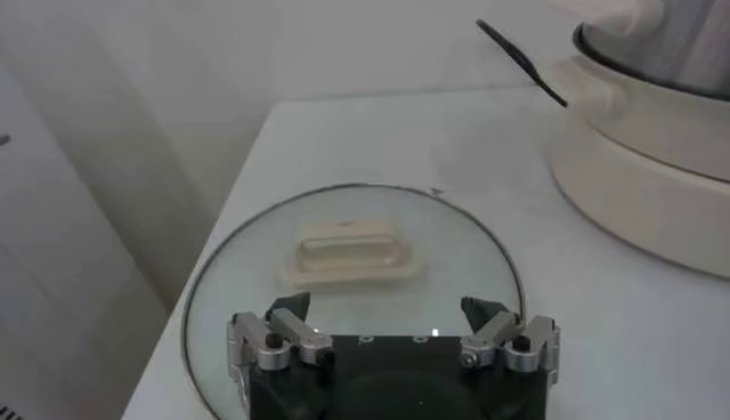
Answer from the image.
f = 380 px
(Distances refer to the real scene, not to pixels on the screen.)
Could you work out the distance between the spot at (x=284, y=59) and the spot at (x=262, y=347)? about 21.5 inches
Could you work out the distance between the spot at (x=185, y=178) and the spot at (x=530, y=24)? about 26.2 inches
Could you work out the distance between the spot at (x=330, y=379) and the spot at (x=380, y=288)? about 7.4 inches
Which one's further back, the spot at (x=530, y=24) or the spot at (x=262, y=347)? the spot at (x=530, y=24)
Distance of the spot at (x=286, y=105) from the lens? about 24.9 inches
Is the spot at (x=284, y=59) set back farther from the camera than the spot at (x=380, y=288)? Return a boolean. true
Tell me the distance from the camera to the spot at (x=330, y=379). about 5.5 inches
